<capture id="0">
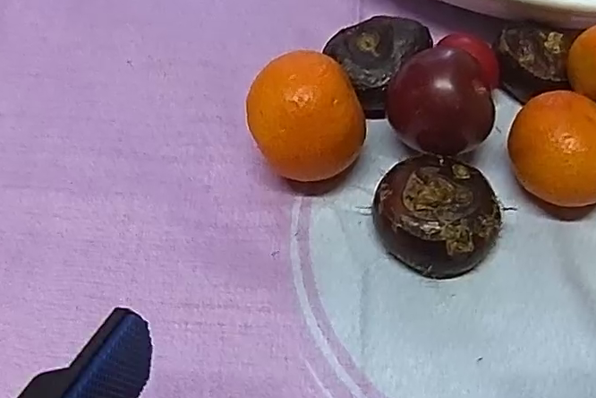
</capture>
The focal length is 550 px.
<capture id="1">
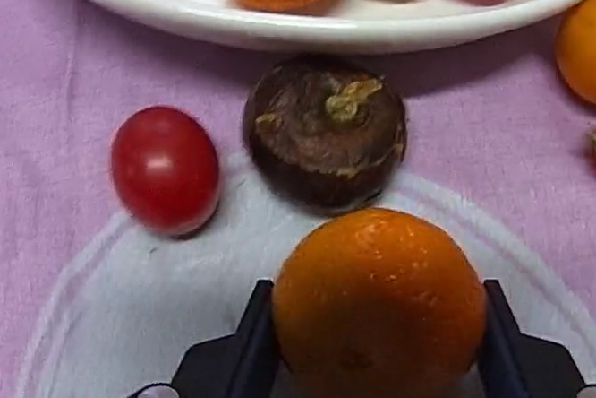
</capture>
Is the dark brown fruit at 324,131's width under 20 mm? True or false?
False.

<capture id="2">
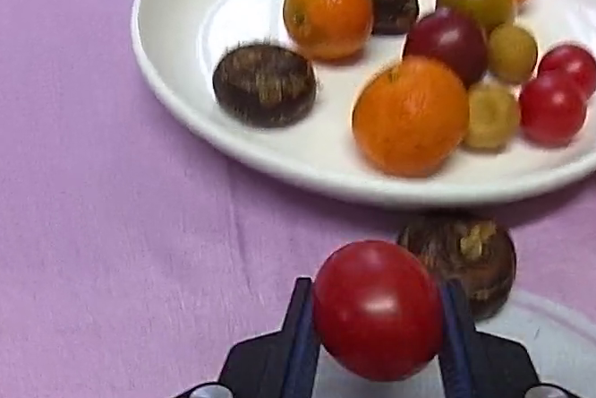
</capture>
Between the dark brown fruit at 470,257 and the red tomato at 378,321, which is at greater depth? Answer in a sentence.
Between the dark brown fruit at 470,257 and the red tomato at 378,321, the greater distance from the camera belongs to the dark brown fruit.

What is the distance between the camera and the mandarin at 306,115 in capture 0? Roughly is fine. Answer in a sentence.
From the lens, the mandarin at 306,115 in capture 0 is about 175 mm away.

